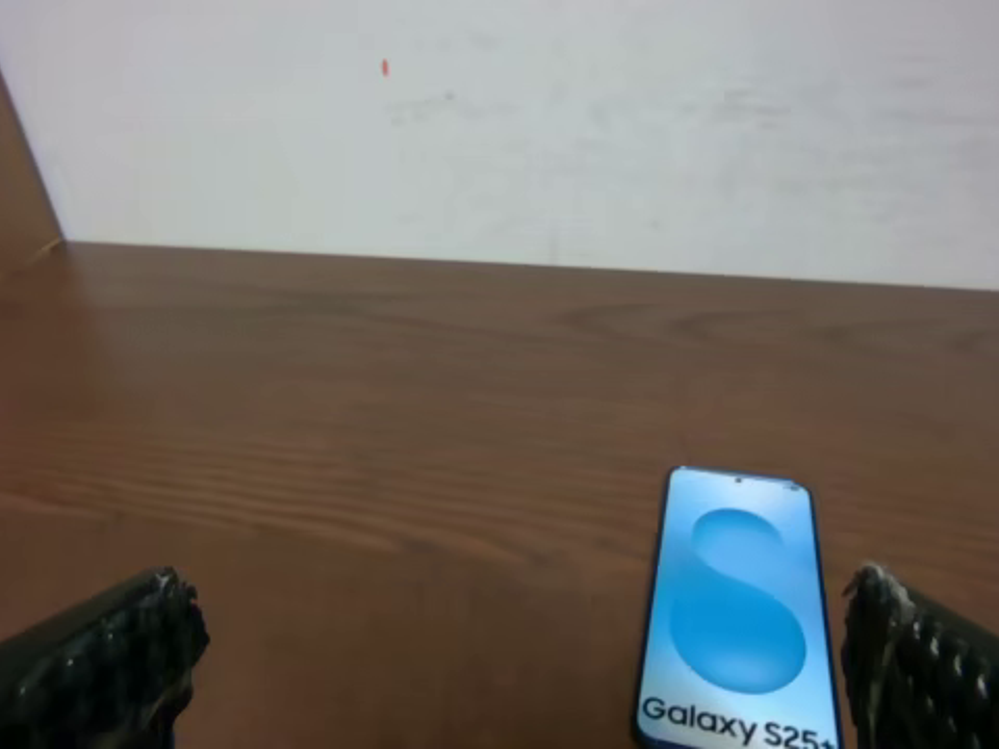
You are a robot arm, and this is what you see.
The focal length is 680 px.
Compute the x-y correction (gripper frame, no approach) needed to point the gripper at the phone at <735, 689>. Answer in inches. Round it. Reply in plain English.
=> The in-plane displacement from the gripper axis to the phone at <735, 689> amounts to 3 inches to the right and 6 inches down.
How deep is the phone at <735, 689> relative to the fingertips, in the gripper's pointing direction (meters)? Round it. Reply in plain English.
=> The gripper's remaining advance to be level with the phone at <735, 689> is 0.11 meters.
